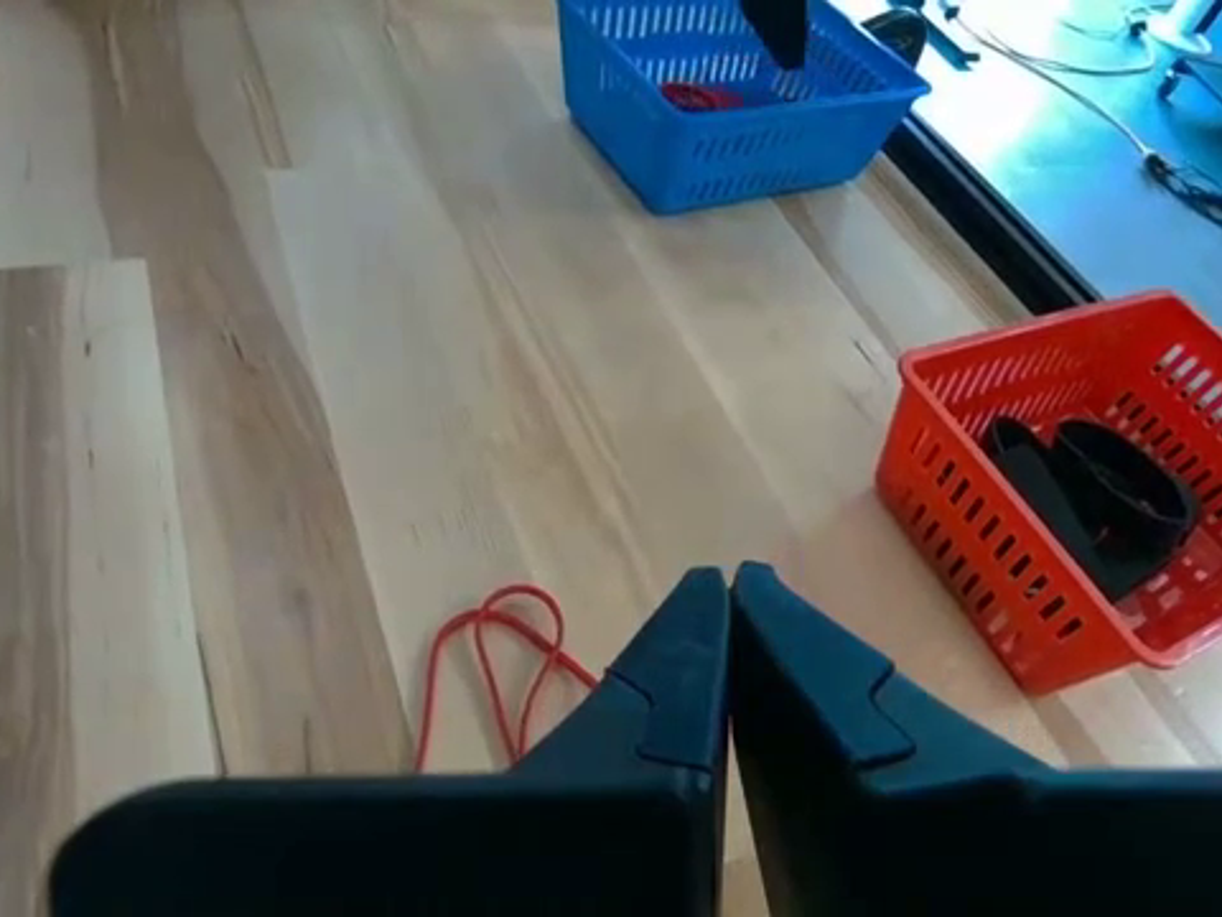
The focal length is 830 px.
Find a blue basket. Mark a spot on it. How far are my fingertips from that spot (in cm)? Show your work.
Where the fingertips would meet: pixel (737, 600), depth: about 10.9 cm
Blue basket: pixel (798, 141), depth: about 36.8 cm
Ahead = object depth - fingertip depth = 36.8 - 10.9 = 25.9 cm
Right of the fingertips: about 5.2 cm
Down from the fingertips: about -16.0 cm
Total distance = sqrt(ahead^2 + right^2 + down^2) = sqrt(25.9^2 + 5.2^2 + (-16.0)^2) = 30.9 cm
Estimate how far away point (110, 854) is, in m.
0.034
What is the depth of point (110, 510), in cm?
22.5
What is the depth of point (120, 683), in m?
0.198
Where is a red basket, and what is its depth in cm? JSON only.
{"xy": [1126, 360], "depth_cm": 33.1}
